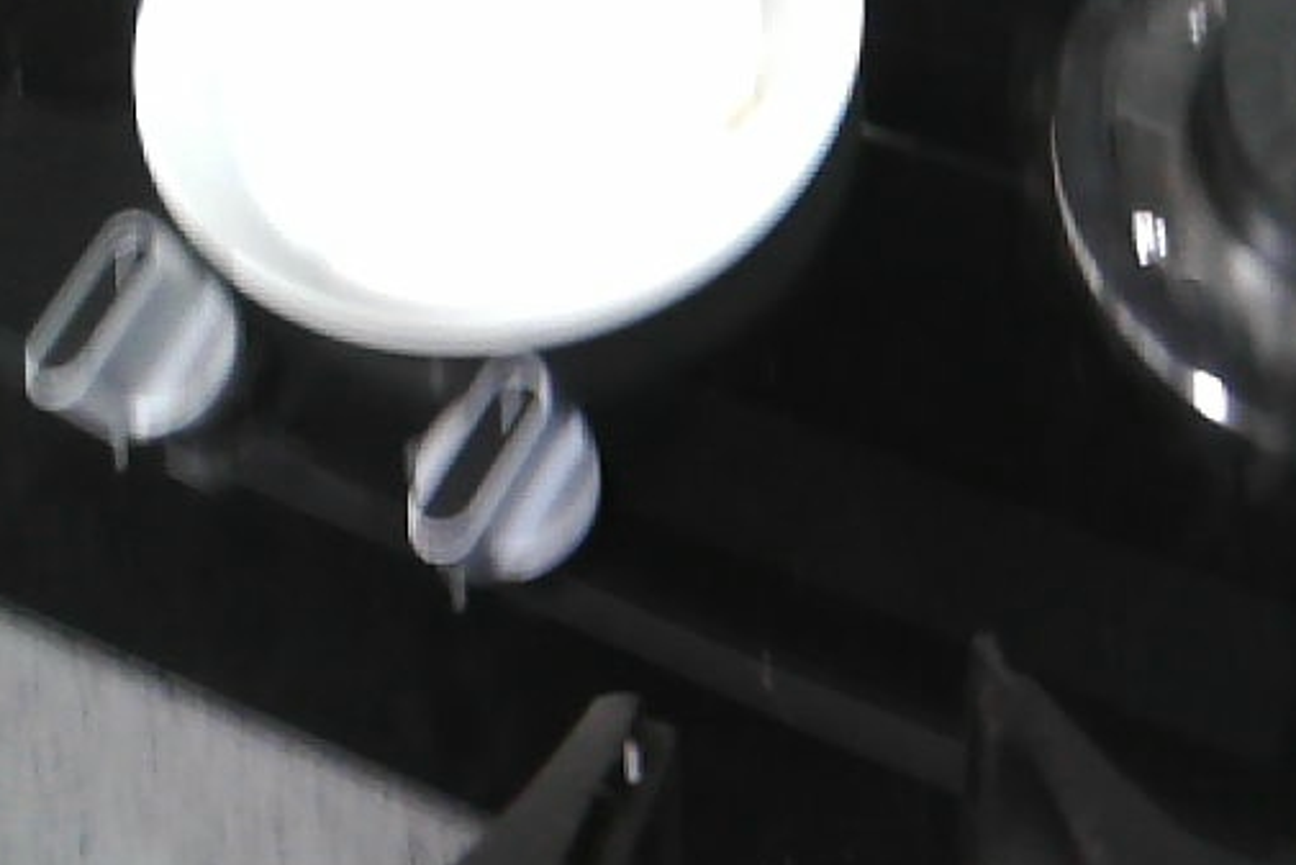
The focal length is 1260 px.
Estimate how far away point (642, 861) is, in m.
0.099
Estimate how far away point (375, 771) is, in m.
0.284
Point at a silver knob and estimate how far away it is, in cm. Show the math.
Position in the image: (134, 347)
Edges: (82, 427), (196, 262)
Span in pixels = sqrt((196 - 82)^2 + (427 - 262)^2) = 201 px
Actual span: about 4.6 cm
Depth = focal length * actual span / span in pixels = 1260 * 4.6 / 201 = 28.8 cm
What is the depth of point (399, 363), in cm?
31.5
